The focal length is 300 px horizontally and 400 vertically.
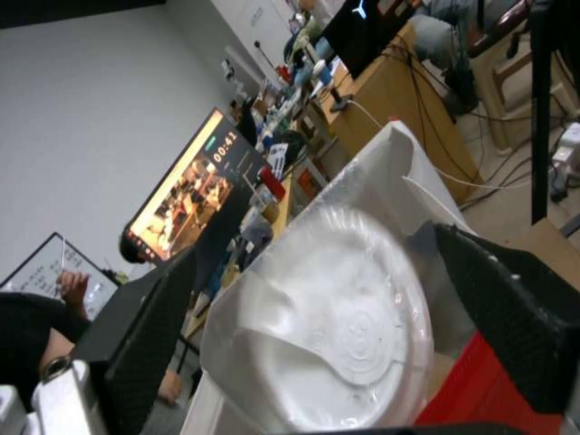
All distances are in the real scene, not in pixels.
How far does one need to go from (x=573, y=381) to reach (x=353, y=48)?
1.54 metres

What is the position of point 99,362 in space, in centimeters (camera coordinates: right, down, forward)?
(-4.6, 2.6, 7.0)

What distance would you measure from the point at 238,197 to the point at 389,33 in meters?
0.93

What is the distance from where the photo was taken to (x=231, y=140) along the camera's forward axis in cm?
147.1

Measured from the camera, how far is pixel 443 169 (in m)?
1.54

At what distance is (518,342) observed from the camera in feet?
0.26

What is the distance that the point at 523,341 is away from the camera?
0.08 m

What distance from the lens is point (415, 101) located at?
1.44m

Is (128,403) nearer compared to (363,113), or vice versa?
(128,403)

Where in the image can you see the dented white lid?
(338, 356)

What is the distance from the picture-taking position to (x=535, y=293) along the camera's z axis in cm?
7.5

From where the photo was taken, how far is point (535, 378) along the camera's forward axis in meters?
0.07

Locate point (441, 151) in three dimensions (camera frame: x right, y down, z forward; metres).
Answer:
(0.796, -0.268, 1.521)

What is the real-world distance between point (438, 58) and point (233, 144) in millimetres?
1251

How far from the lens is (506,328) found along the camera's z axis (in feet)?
0.27

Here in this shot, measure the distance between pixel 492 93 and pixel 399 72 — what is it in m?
0.50
